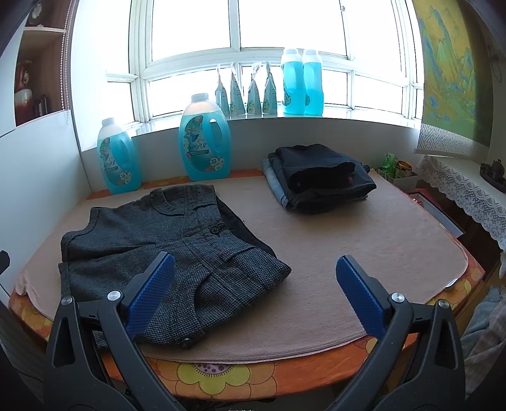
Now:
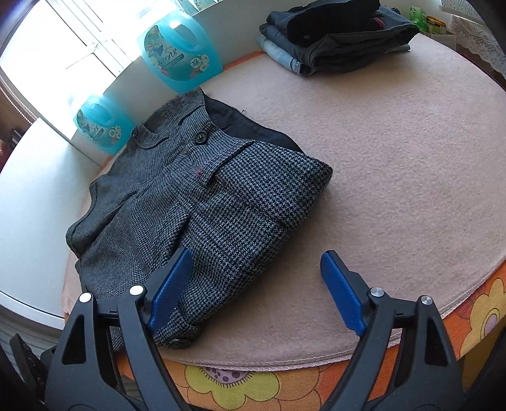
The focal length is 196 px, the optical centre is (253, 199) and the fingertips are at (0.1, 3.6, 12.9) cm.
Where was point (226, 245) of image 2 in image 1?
[235, 291]
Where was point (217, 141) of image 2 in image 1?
[227, 237]
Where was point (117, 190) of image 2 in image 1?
[131, 232]
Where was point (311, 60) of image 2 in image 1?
[295, 204]
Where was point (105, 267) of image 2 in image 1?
[107, 283]
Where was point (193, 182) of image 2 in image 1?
[215, 257]
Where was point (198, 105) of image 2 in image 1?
[211, 202]
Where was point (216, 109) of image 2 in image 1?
[224, 211]
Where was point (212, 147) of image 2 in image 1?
[224, 239]
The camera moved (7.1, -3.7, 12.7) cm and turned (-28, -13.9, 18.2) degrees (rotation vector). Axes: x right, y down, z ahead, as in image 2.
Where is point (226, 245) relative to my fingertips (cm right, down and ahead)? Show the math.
In image 1: (235, 291)
Lens distortion: small
Without the rotation = (235, 291) rotated by (28, 13.9, -18.2) degrees = (295, 185)
Parallax in x = 295 - 226 = 69 px
Pixels from centre = 295 - 253 = 42 px
Depth = (focal length * move right - pixels from centre * move ahead) / parallax = (196 * 7.1 - 42 * 12.7) / 69 = (1391.6 - 533.4) / 69 = 858.2 / 69 = 12.4 cm
Right of the camera = (x - centre x) * depth / focal length = (226 - 253) * 12.4 / 196 = -1.7 cm
Down from the camera = (y - centre y) * depth / focal length = (245 - 199) * 12.4 / 196 = 2.9 cm
From the fingertips = (right, down, depth) - fingertips = (-1.7, 2.9, 12.4) - (0.1, 3.6, 12.9) = (-1.8, -0.7, -0.5) cm
Between the fingers? yes
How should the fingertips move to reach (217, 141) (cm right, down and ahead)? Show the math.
In image 1: (227, 237)
Lens distortion: small
Without the rotation = (227, 237) rotated by (28, 13.9, -18.2) degrees = (273, 139)
Parallax in x = 273 - 217 = 56 px
Pixels from centre = 273 - 253 = 20 px
Depth = (focal length * move right - pixels from centre * move ahead) / parallax = (196 * 7.1 - 20 * 12.7) / 56 = (1391.6 - 254) / 56 = 1137.6 / 56 = 20.3 cm
Right of the camera ≈ -3.9 cm
Down from the camera ≈ -6.3 cm
From the fingertips = (right, down, depth) - fingertips = (-3.9, -6.3, 20.3) - (0.1, 3.6, 12.9) = (-4.0, -9.9, 7.4) cm
Between the fingers? no
